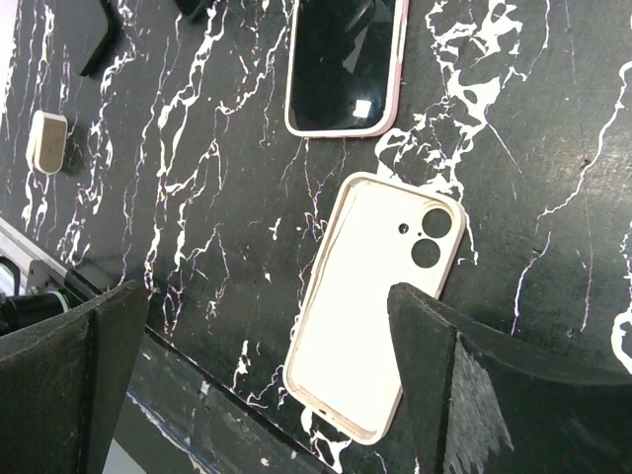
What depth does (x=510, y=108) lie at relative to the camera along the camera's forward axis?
222 mm

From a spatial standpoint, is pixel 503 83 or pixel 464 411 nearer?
pixel 464 411

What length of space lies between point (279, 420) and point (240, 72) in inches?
10.07

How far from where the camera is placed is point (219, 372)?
329 mm

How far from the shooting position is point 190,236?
34.9 cm

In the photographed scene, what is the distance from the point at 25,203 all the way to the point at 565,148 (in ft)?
1.896

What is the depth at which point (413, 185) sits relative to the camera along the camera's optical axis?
249mm

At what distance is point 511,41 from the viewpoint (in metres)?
0.222

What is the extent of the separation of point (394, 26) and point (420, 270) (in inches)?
5.41

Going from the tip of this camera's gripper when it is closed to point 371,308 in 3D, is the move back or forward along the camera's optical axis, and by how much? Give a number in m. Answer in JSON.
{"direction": "forward", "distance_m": 0.113}

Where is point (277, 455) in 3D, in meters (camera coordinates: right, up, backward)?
(-0.027, -0.156, -0.301)

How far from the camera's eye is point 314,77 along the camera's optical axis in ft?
0.892

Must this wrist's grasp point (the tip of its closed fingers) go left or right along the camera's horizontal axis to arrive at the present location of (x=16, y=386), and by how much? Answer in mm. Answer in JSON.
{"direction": "left", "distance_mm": 37}

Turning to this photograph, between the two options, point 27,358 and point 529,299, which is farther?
point 529,299

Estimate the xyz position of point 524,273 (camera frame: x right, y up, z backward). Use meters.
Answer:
(0.103, -0.018, -0.218)

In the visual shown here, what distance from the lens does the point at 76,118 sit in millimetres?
450

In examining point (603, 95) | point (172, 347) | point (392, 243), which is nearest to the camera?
point (603, 95)

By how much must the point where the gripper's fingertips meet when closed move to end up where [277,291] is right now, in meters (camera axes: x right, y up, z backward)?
(-0.009, -0.019, -0.151)

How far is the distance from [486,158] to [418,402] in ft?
0.498

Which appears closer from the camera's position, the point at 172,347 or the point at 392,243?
the point at 392,243

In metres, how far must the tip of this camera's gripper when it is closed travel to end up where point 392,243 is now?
0.124

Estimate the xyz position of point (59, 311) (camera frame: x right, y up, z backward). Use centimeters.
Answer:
(-26.6, -7.7, -42.4)

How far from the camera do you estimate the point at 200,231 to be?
0.342 m

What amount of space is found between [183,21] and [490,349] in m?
0.369

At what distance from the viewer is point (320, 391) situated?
0.278m

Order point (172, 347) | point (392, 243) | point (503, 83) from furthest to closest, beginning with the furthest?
point (172, 347), point (392, 243), point (503, 83)

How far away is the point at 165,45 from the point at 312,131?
192 millimetres
